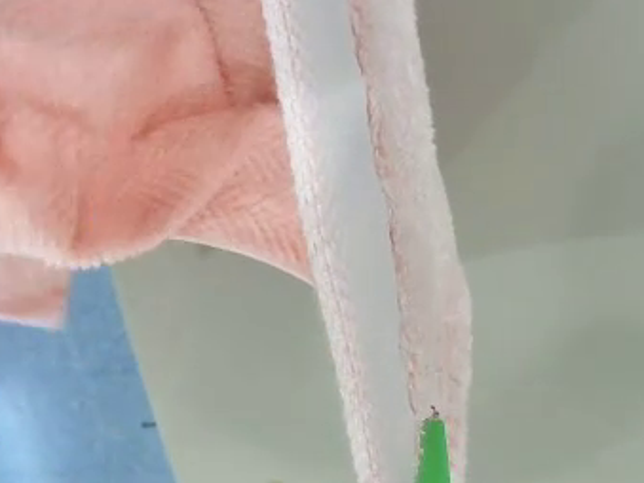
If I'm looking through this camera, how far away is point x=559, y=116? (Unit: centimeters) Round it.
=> roughly 44 centimeters
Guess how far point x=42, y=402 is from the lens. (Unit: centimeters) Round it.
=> roughly 180 centimeters
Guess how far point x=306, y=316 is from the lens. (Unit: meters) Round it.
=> roughly 0.53 meters
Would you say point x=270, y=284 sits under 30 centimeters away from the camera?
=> no
